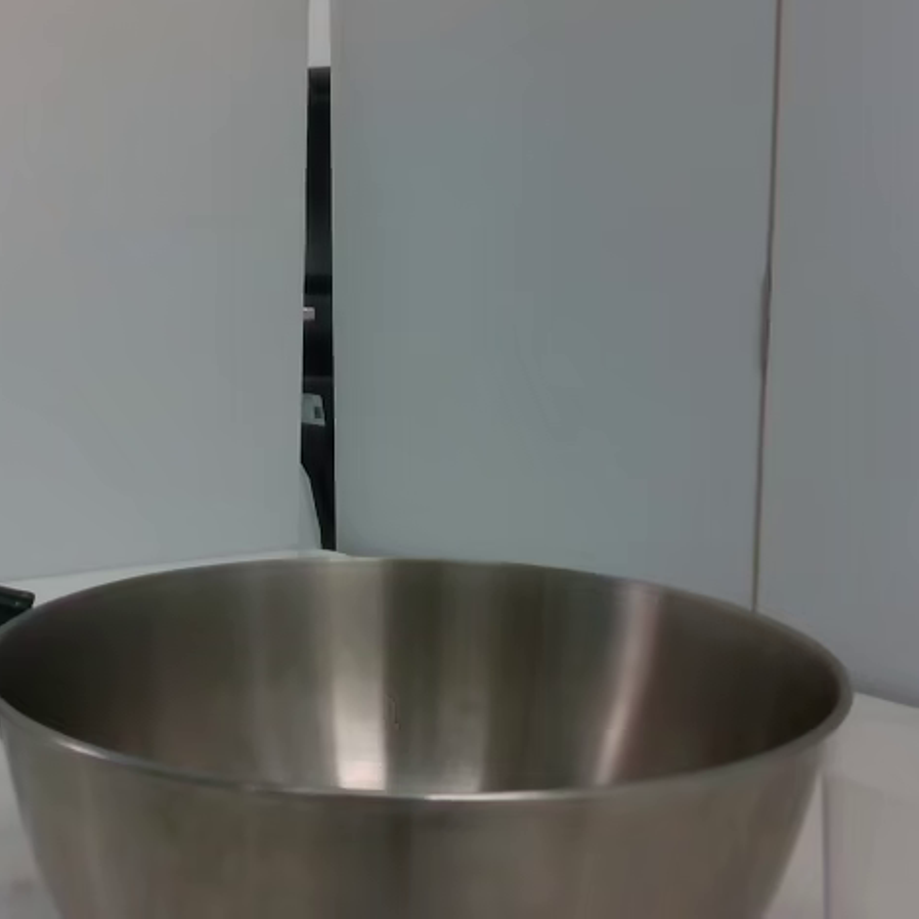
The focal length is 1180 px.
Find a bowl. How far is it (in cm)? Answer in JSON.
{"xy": [413, 745], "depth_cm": 39.8}
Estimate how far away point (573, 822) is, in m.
0.22
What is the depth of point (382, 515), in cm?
90.6
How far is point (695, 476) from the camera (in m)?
0.67
